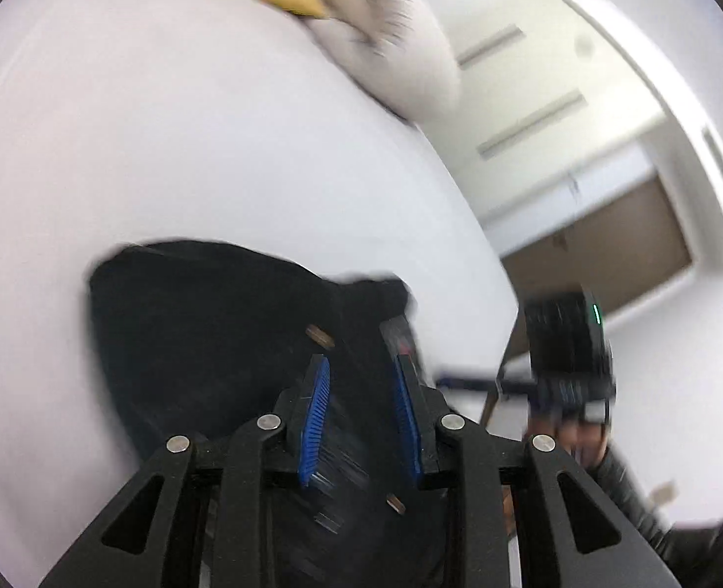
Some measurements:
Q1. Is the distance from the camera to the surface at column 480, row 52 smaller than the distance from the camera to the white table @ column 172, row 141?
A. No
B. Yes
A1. A. No

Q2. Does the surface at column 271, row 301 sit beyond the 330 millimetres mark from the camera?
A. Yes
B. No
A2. B. No

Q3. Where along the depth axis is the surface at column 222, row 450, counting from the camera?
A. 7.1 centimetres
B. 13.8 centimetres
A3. A. 7.1 centimetres

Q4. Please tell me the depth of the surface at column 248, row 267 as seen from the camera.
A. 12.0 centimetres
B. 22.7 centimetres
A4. B. 22.7 centimetres

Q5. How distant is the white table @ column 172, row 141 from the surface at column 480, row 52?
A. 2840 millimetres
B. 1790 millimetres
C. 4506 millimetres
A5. A. 2840 millimetres

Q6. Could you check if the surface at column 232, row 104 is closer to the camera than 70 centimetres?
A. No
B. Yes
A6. B. Yes

